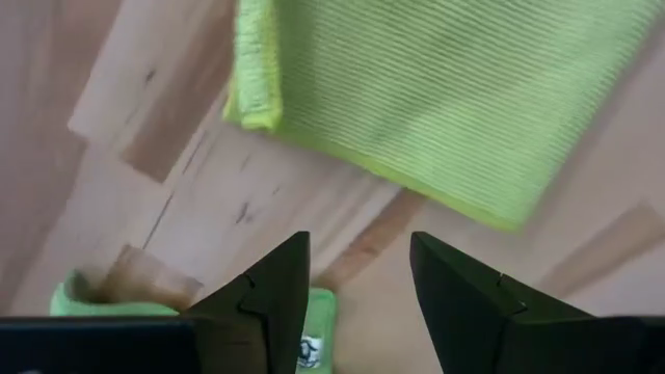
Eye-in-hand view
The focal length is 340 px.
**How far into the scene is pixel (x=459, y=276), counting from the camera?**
7.4 centimeters.

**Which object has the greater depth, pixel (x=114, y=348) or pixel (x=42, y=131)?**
Pixel (x=42, y=131).

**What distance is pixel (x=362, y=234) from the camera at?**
17.2 centimeters.

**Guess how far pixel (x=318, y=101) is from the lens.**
14.0 centimeters.

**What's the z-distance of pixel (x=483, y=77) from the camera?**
13.8 centimeters.

